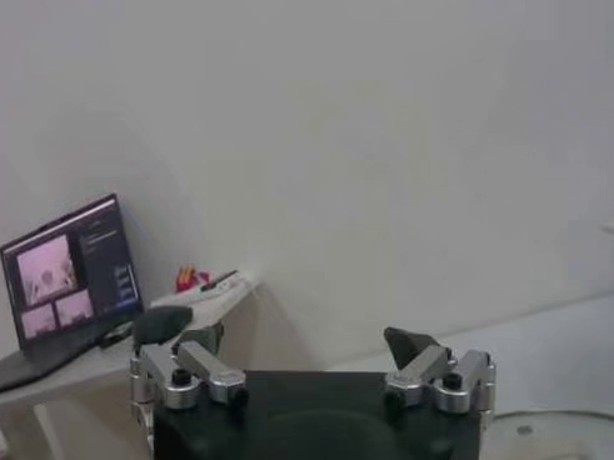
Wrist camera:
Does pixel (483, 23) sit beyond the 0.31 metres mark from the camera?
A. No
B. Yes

B

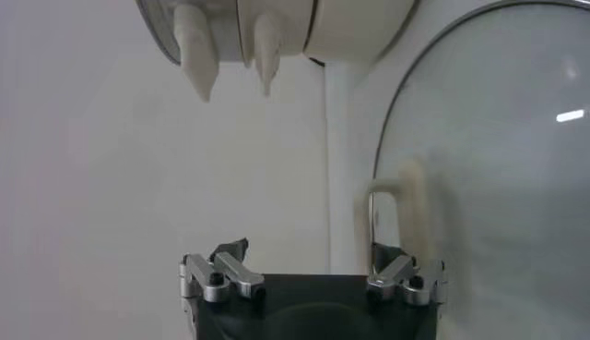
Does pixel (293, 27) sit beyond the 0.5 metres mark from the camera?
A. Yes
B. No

B

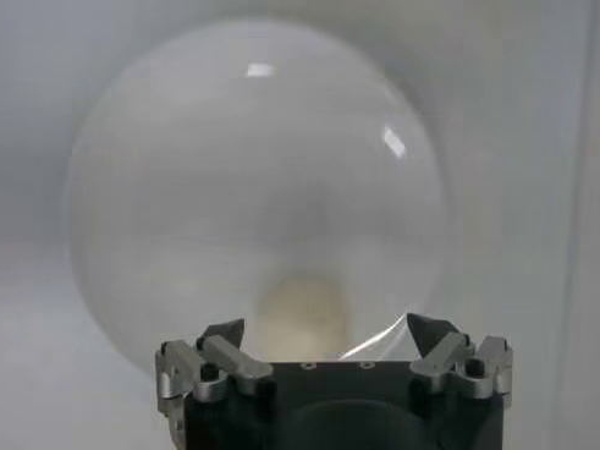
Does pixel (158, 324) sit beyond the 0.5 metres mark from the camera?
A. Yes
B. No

B

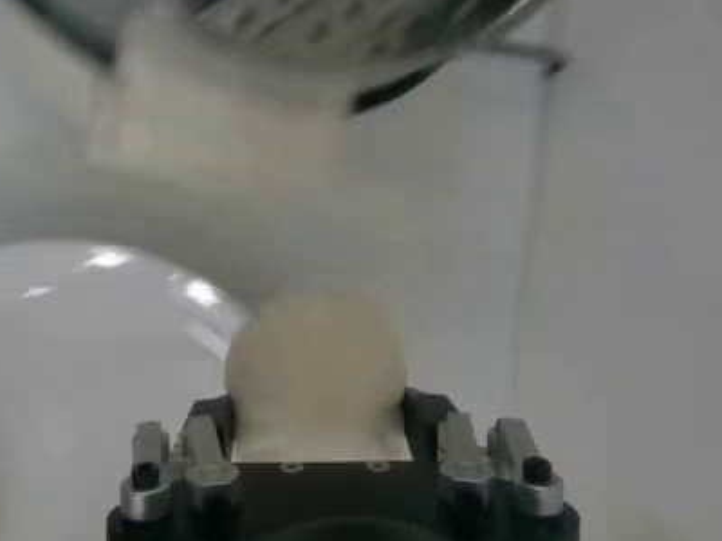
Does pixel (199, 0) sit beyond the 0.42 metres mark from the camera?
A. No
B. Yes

A

